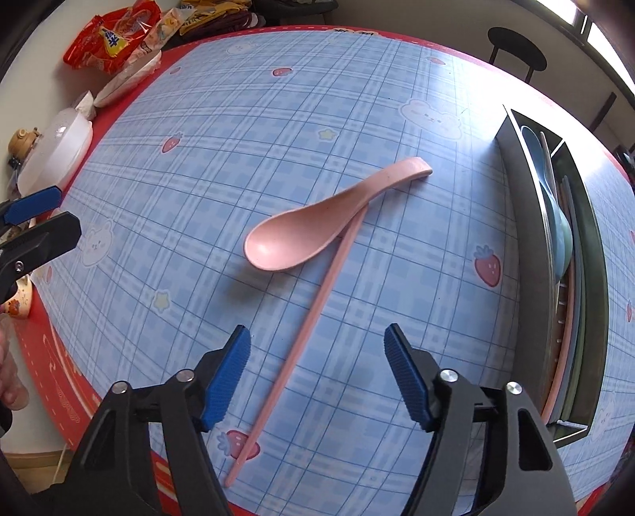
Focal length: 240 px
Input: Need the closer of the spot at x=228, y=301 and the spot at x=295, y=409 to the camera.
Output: The spot at x=295, y=409.
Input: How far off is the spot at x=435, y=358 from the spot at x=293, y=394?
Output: Around 90 millimetres.
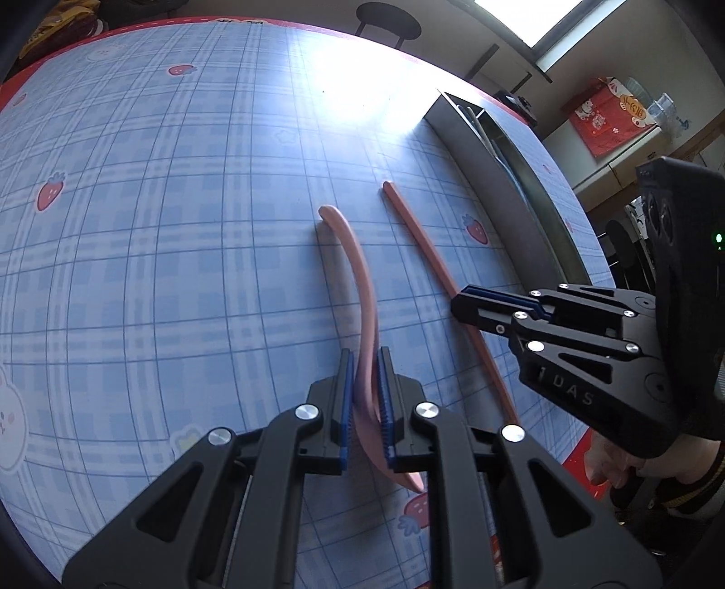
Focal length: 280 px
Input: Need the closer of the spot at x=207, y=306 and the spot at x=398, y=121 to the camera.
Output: The spot at x=207, y=306.
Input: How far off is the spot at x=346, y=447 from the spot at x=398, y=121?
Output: Around 277 millimetres.
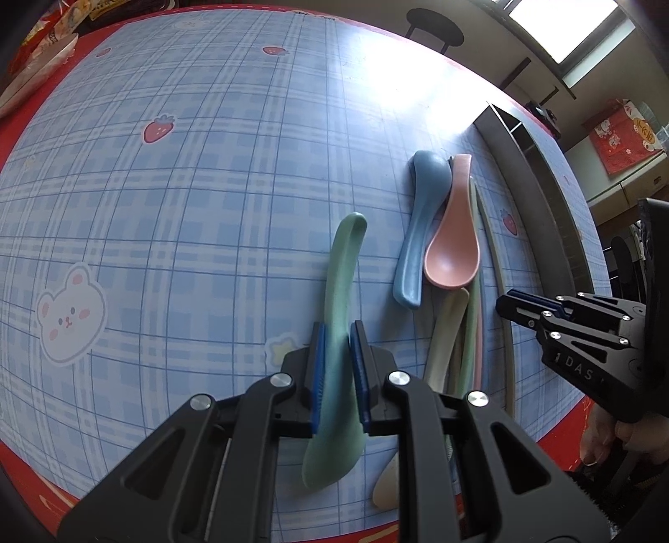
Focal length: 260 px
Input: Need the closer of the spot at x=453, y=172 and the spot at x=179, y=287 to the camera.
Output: The spot at x=179, y=287.
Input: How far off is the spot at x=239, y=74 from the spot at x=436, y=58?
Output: Around 385 millimetres.
